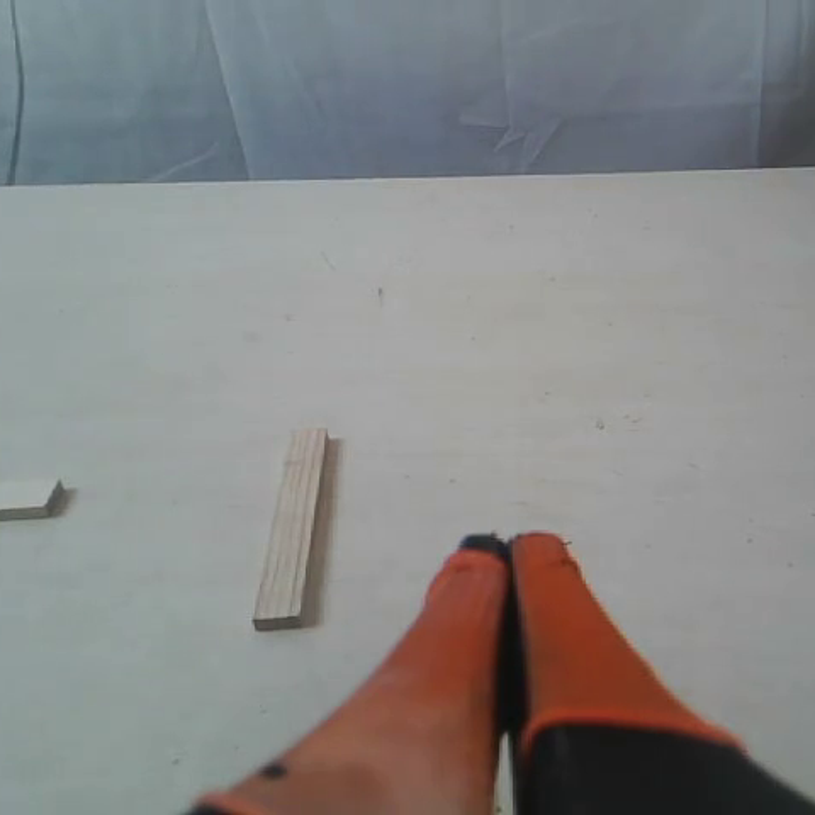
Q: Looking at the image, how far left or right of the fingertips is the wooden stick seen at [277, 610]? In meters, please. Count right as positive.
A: -0.088
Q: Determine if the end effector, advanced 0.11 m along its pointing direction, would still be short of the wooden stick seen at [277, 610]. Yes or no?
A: yes
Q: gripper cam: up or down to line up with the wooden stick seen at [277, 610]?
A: down
